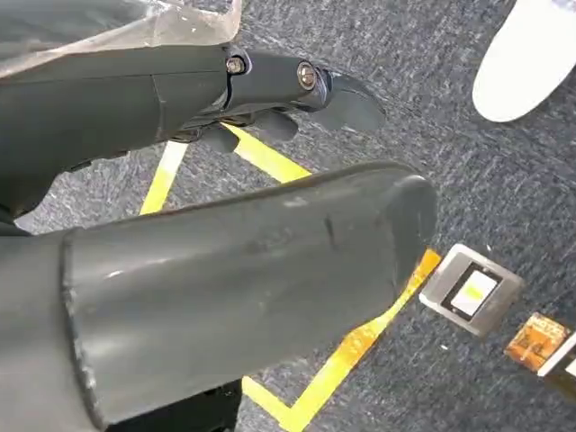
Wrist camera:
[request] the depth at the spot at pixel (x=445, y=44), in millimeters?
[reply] 531
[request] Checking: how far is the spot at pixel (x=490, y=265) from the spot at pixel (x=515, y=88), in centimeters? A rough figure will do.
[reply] 25
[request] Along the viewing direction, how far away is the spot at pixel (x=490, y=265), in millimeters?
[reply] 564
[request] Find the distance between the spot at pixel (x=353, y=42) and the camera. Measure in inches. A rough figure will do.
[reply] 23
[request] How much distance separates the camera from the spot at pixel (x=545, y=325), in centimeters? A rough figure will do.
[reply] 55
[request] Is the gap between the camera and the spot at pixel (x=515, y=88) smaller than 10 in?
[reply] No
